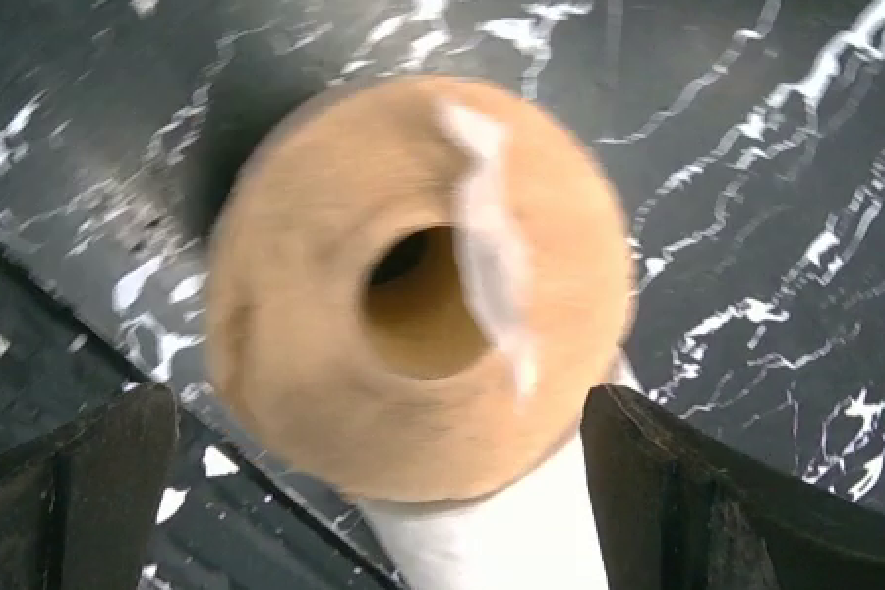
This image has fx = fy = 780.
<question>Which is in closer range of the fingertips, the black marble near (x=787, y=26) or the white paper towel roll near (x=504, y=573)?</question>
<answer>The white paper towel roll</answer>
